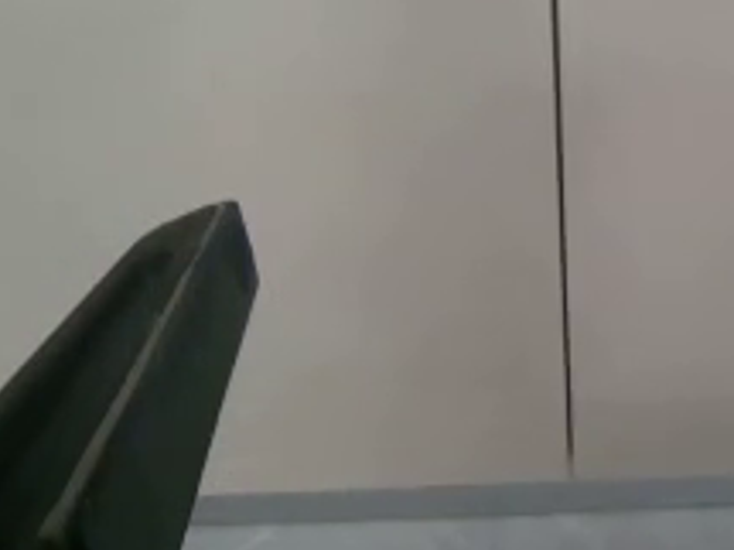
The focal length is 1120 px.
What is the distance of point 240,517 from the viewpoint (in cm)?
84.2

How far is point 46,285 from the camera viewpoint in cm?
62.5

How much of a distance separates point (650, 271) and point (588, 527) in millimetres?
288

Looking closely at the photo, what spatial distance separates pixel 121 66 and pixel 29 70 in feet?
0.13

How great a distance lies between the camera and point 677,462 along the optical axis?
698 millimetres

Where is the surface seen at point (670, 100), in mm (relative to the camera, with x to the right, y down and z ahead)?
(144, -83, 512)

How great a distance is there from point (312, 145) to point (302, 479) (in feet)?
0.87

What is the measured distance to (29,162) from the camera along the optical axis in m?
0.57

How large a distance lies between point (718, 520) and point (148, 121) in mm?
503

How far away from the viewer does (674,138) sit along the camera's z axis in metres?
0.53

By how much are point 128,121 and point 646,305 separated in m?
0.28

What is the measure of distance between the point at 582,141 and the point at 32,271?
295 mm

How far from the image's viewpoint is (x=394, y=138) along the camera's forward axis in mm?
541

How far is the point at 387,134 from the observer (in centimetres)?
54.0

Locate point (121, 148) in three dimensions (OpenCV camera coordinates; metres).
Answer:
(-0.115, -0.060, 0.560)

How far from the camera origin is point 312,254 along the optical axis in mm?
597

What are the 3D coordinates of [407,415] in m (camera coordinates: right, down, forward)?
(0.026, 0.085, 0.681)

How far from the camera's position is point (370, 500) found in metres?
0.82
